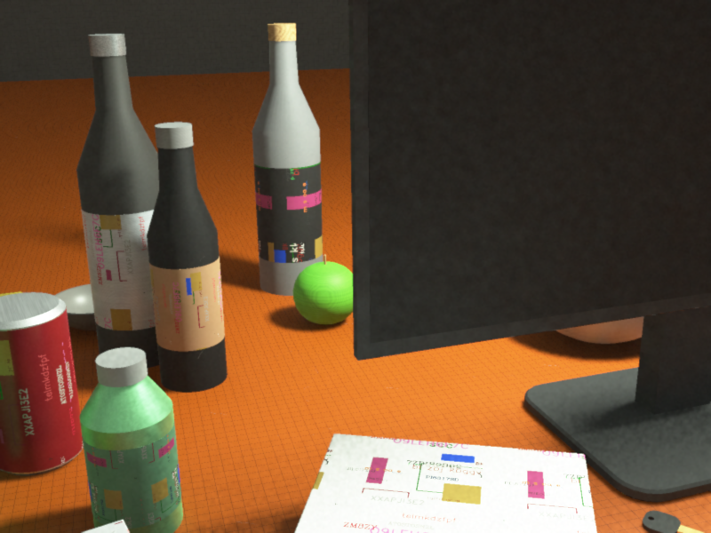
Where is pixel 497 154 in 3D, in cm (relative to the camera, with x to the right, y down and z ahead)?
(9.1, -7.2, 52.6)

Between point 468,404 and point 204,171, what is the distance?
104.6 cm

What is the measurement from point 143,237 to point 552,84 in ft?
1.278

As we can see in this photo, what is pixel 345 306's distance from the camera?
838mm

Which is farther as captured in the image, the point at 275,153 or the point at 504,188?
the point at 275,153

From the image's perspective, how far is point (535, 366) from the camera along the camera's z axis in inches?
29.99

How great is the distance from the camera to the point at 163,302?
0.697 meters

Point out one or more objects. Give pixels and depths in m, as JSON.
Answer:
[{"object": "key", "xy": [664, 523], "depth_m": 0.531}, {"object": "can", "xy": [36, 385], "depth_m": 0.577}, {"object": "bottle", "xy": [118, 206], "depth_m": 0.715}]

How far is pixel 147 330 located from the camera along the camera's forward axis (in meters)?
0.757

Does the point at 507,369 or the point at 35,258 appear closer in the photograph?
the point at 507,369

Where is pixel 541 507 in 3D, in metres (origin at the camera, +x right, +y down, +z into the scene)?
(0.105, 0.135, 0.458)

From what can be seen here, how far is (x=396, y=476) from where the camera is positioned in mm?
489

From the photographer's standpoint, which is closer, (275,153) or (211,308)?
(211,308)

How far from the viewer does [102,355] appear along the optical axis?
0.510 m

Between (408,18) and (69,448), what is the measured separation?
15.51 inches

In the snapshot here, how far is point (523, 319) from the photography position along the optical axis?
1.876ft

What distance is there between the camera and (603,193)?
0.561 metres

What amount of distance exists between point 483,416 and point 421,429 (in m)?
0.056
